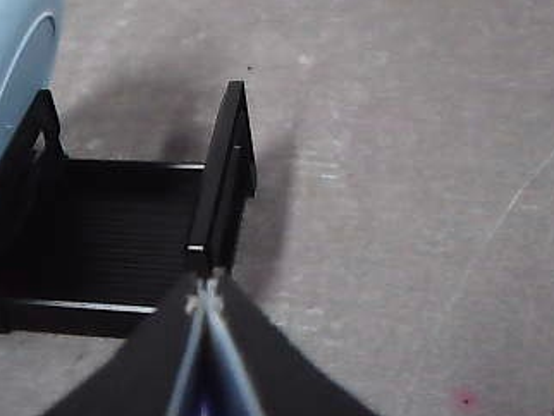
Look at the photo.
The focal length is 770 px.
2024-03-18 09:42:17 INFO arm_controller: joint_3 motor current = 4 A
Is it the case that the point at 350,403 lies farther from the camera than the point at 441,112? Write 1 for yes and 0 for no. 0
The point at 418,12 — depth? ~56.5 centimetres
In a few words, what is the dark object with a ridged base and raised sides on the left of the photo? A black tray or rack
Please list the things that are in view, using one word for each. Rack, gripper, surface, object
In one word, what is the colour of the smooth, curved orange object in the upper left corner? Blue
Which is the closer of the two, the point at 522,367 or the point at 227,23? the point at 522,367
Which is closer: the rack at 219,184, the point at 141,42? the rack at 219,184
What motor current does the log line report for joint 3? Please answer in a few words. 4 A
